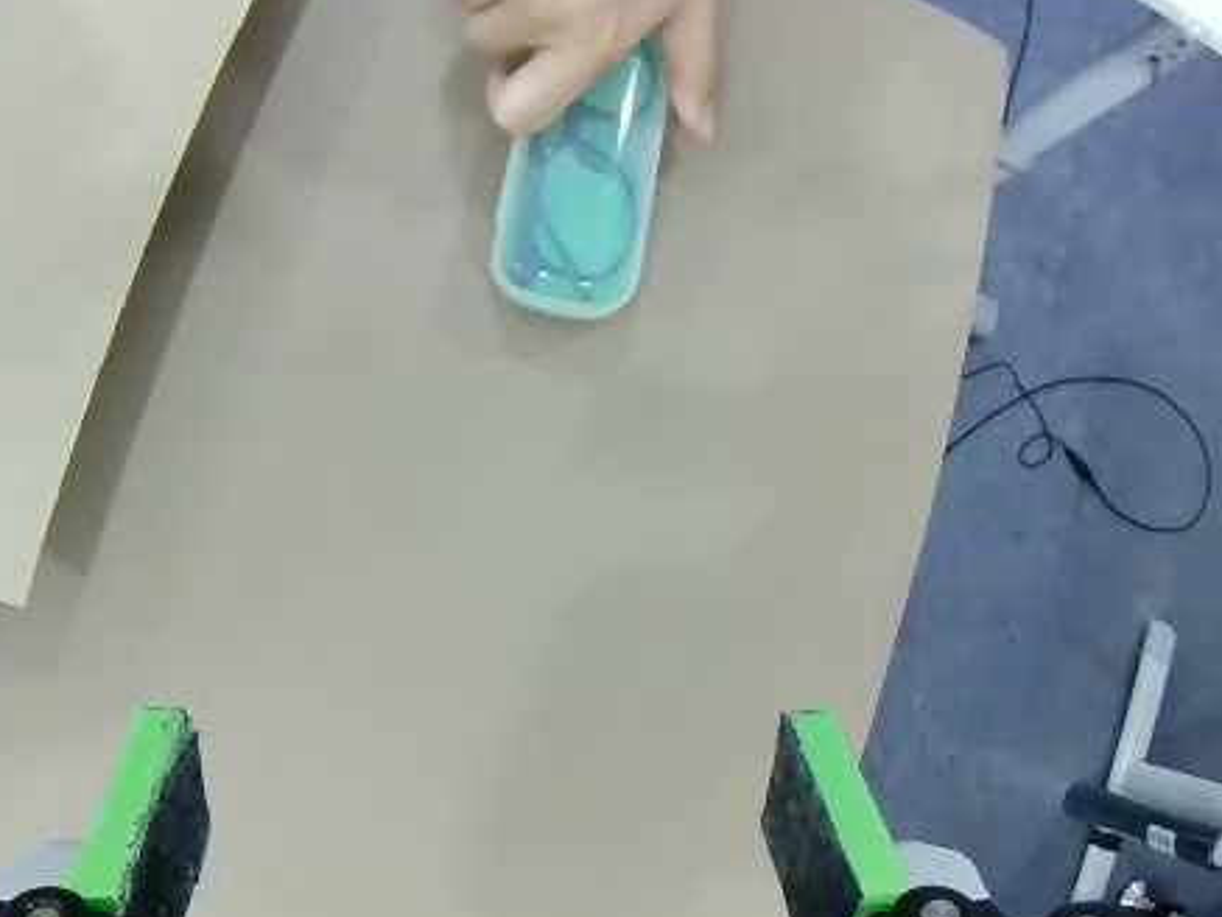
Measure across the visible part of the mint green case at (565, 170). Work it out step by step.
True span ≈ 6.3 cm
Edges: (506, 161), (655, 186)
Span in the image = √((655 - 506)² + (186 - 161)²) = 151 px
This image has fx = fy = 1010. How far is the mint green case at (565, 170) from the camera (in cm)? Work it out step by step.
Depth = focal length × true span / span in the image = 1010 × 6.3 / 151 = 42.1 cm
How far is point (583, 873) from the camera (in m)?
0.408
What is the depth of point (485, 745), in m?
0.408
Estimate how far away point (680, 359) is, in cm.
42.6
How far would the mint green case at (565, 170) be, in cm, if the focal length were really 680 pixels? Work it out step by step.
Depth = focal length × true span / span in the image = 680 × 6.3 / 151 = 28.4 cm
